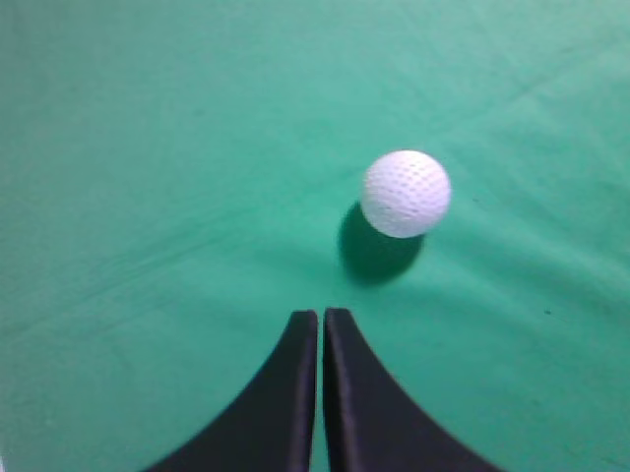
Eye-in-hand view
Where along the depth axis is the spot at pixel (x=236, y=123), counting from the camera, in inches? Digits only. Answer: 10.0
Looking at this photo, what's the depth of the spot at pixel (x=405, y=314), in inches? Digits only. Answer: 9.1
What depth would a depth sensor at the camera report for the spot at pixel (x=484, y=309), in inches? Digits only. Answer: 9.1
Depth to the spot at pixel (x=143, y=202), please. Measure in inches. Digits only. Answer: 9.6
What's the z-distance of the spot at pixel (x=485, y=167) from the camera, in inches? Digits only. Answer: 9.7
Report the depth value at the spot at pixel (x=615, y=239). Measure in inches. Digits only. Answer: 9.3
In the actual world, the spot at pixel (x=485, y=167) is how far from the spot at pixel (x=484, y=309), in inches? Digits only. Answer: 2.8
distance camera the spot at pixel (x=537, y=223)
Measure in inches. Digits only. Answer: 9.4
